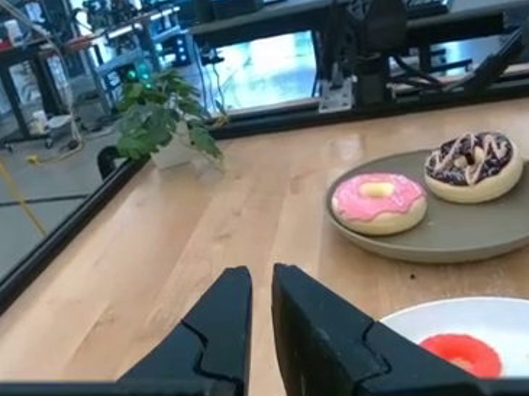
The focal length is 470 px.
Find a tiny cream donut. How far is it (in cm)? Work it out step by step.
Pixel: (377, 199)
Endpoints: (331, 203), (425, 203)
Size in the image = 425 - 331 = 94 px
True size ≈ 8.2 cm
Distance from the camera = focal length × true size / size in the image = 470 × 8.2 / 94 = 41.0 cm
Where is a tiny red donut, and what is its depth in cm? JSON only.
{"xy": [458, 348], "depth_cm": 27.1}
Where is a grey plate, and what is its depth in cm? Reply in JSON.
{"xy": [464, 232], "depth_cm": 39.9}
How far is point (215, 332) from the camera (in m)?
0.072
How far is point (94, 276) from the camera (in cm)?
48.5
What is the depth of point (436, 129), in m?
0.627
